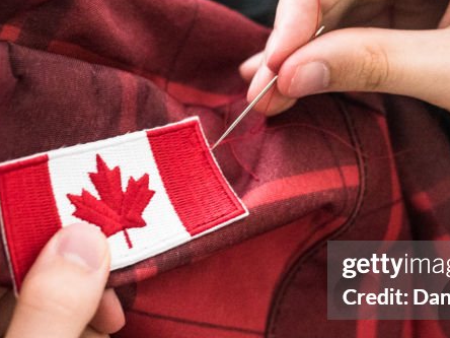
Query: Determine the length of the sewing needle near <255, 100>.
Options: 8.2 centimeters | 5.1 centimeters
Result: 5.1 centimeters
